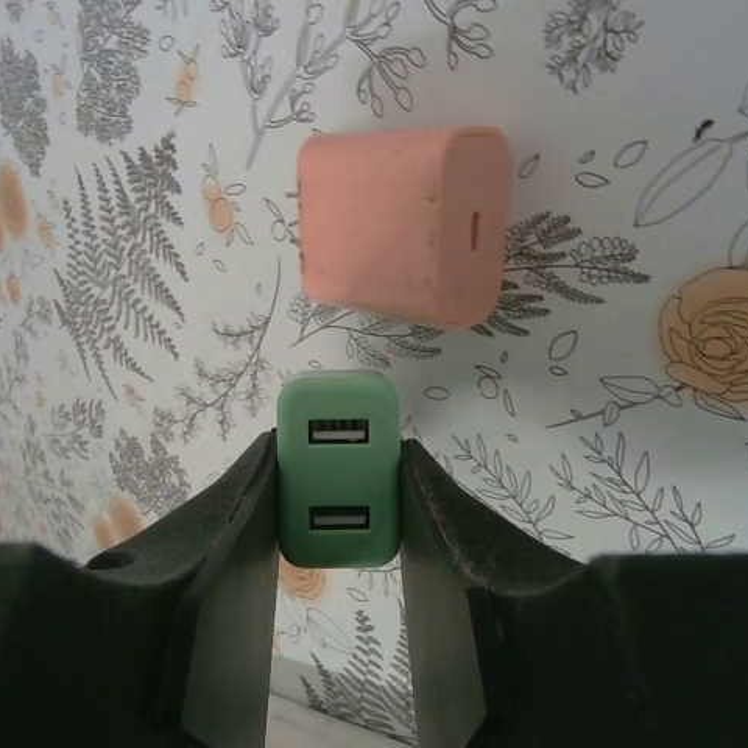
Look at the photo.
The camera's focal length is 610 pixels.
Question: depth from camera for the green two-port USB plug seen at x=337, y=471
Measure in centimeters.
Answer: About 13.0 cm.

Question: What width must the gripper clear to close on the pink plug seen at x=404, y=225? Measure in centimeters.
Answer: About 4.8 cm.

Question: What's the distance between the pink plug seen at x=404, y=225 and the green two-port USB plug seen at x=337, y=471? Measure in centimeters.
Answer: About 5.3 cm.

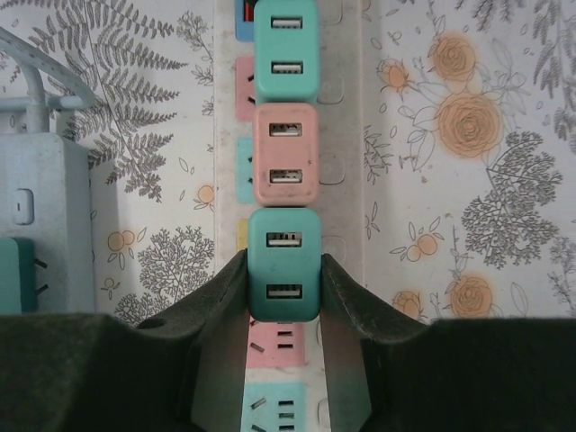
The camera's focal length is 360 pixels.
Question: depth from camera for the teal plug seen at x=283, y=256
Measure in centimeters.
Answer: About 12.8 cm.

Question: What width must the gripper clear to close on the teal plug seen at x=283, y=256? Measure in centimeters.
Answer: About 2.6 cm.

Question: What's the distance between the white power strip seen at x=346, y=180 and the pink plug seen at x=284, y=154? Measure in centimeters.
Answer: About 5.8 cm.

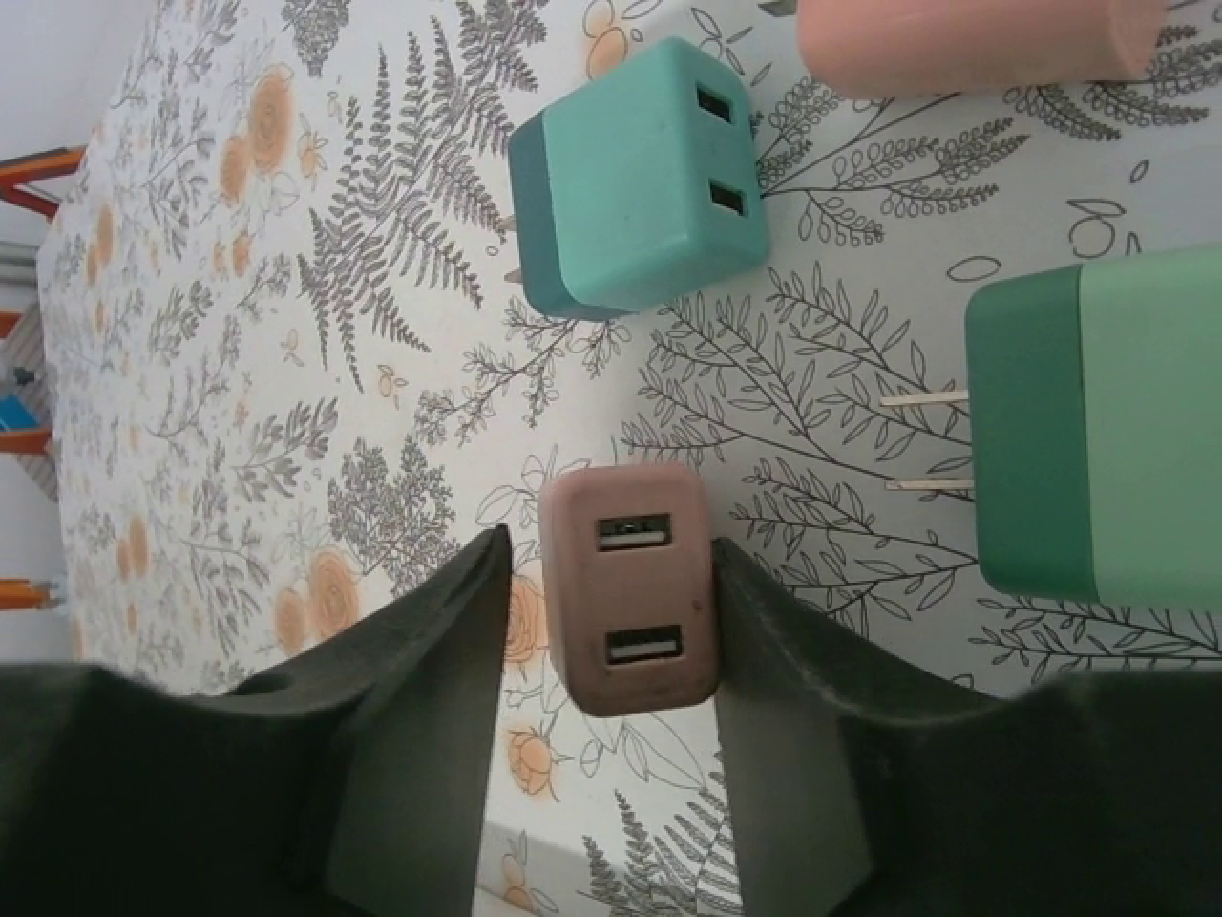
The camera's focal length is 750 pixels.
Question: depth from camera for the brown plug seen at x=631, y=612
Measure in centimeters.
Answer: About 12.3 cm.

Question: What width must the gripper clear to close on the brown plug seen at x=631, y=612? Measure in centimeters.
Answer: About 2.8 cm.

